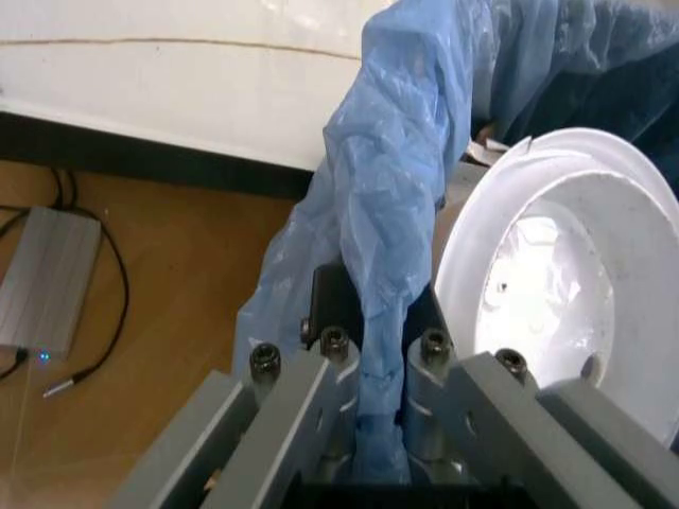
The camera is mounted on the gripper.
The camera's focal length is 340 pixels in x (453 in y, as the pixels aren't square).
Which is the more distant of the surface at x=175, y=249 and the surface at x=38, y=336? That would be the surface at x=175, y=249.
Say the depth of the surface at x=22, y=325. Looks like 27.0 inches.
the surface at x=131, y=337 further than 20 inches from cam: Yes
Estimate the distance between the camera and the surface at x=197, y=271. 36.6 inches.
